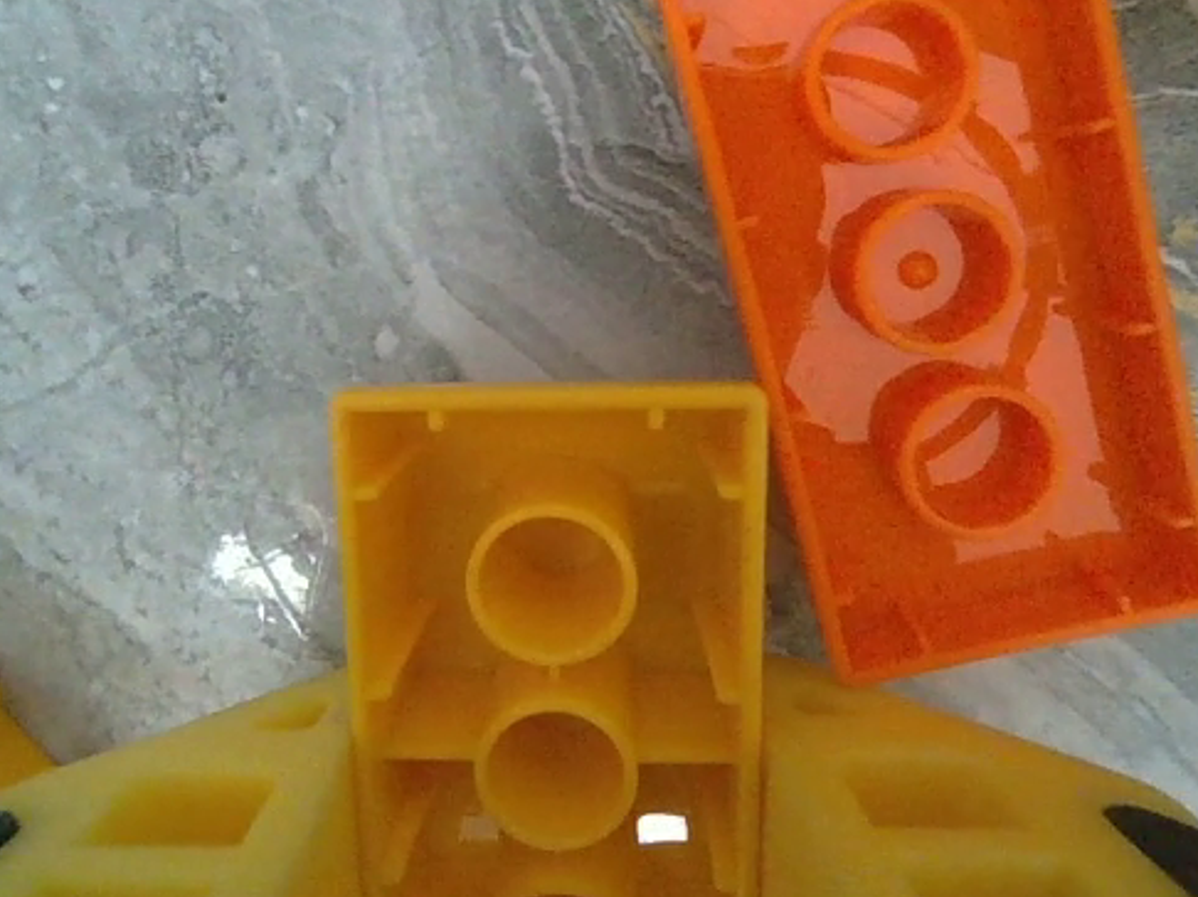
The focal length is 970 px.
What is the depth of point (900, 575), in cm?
8.9
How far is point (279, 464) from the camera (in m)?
0.097
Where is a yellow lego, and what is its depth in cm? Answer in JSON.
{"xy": [553, 545], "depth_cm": 8.0}
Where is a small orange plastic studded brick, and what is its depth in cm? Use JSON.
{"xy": [893, 23], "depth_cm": 8.2}
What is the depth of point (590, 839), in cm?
7.3
